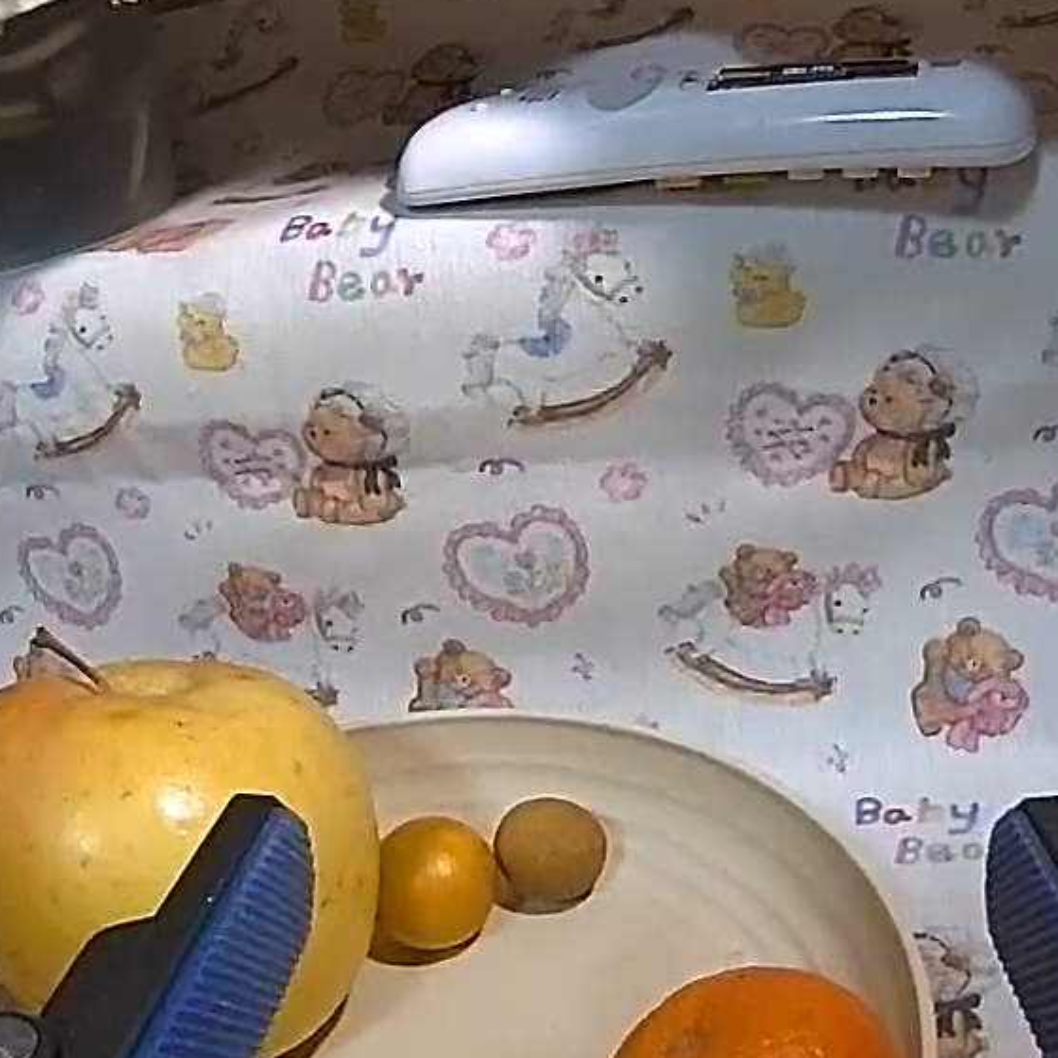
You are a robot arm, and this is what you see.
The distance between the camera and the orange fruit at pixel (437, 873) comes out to 0.23 m.
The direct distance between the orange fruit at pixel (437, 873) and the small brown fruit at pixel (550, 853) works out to 0.03 m.
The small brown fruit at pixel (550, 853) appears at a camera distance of 0.24 m.
